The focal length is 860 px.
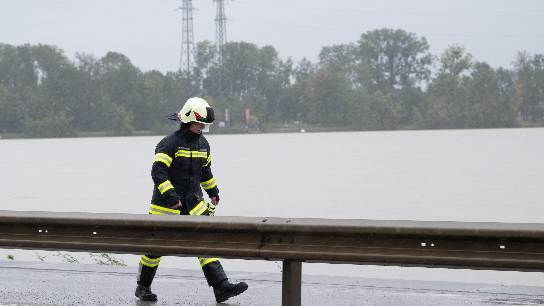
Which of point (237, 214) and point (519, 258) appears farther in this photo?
point (237, 214)

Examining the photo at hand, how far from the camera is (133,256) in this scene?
1427 cm

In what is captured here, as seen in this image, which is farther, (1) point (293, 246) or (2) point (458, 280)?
(2) point (458, 280)

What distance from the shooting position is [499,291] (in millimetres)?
7677

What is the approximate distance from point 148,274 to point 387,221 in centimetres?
221

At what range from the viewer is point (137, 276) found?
8.25m

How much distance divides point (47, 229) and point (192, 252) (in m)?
1.31

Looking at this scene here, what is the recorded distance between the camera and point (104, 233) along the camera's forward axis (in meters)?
6.86

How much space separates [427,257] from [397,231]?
266 millimetres

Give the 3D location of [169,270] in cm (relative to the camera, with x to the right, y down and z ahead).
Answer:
(-109, 125, 913)

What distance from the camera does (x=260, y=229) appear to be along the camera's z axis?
642cm

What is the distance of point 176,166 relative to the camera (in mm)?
7236

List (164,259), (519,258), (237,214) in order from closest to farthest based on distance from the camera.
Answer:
1. (519,258)
2. (164,259)
3. (237,214)

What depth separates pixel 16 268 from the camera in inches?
361

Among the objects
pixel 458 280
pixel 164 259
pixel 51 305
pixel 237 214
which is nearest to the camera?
pixel 51 305

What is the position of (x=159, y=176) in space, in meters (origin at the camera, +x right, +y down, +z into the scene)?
(-0.92, 0.20, 7.05)

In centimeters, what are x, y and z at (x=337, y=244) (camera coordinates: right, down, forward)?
(47, 66, 625)

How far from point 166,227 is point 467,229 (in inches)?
89.7

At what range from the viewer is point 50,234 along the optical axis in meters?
7.00

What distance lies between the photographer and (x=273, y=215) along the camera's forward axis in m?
20.8

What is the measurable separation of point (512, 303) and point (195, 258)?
278 inches

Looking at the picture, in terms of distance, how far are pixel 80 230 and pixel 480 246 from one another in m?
3.13

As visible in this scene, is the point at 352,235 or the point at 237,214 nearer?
the point at 352,235
